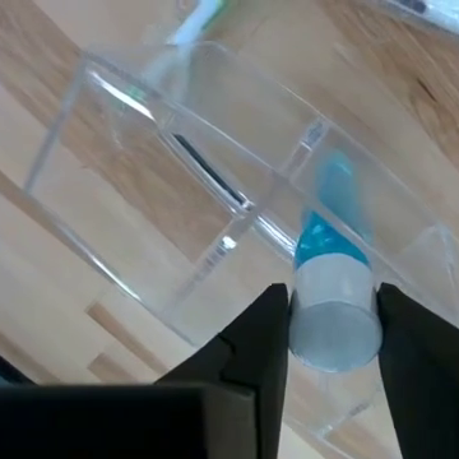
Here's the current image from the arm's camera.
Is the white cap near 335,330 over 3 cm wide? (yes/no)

no

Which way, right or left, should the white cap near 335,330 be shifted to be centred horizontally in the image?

left

